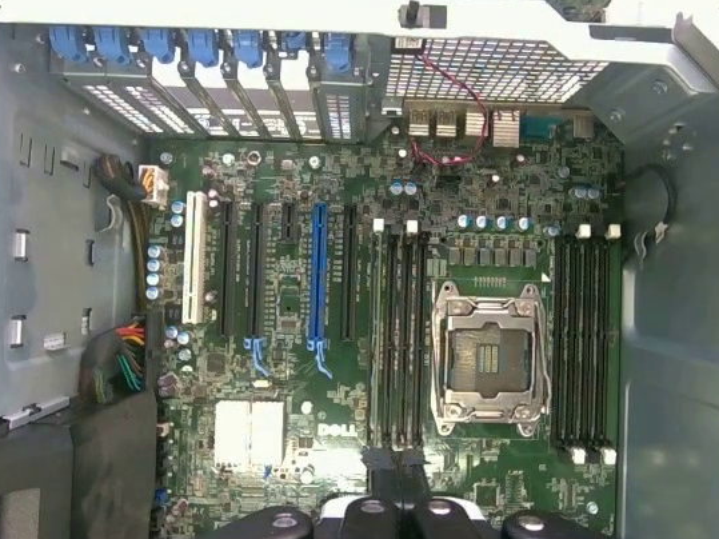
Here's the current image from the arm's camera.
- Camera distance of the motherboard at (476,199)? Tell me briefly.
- 14.2in.
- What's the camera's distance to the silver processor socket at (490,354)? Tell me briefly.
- 13.9in.
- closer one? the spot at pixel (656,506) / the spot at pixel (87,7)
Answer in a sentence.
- The spot at pixel (87,7) is in front.
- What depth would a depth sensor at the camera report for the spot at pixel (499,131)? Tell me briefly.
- Roughly 13.1in from the viewpoint.
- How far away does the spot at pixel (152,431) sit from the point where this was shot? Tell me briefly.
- Roughly 12.7in from the viewpoint.
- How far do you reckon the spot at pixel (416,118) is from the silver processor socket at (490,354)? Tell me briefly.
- Estimated: 6.5in.
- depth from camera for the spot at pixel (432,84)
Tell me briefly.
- Around 11.9in.
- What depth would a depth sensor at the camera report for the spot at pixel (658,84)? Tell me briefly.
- Looks like 9.7in.
